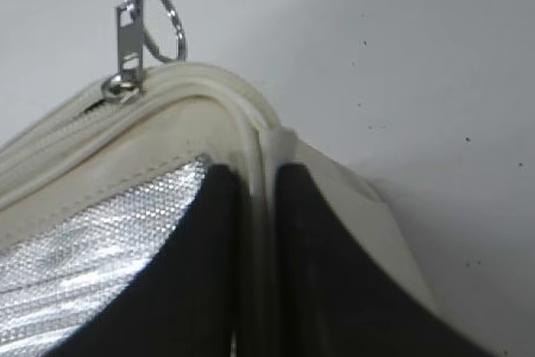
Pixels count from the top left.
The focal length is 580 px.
Gripper-to-cream zip track at (85,124) alignment offset, please. In centimeters, please.

Left: 3.9cm, then up: 1.3cm

So how far away from us is the cream zip track at (85,124) in this picture? In centimeters, please.

13.1cm

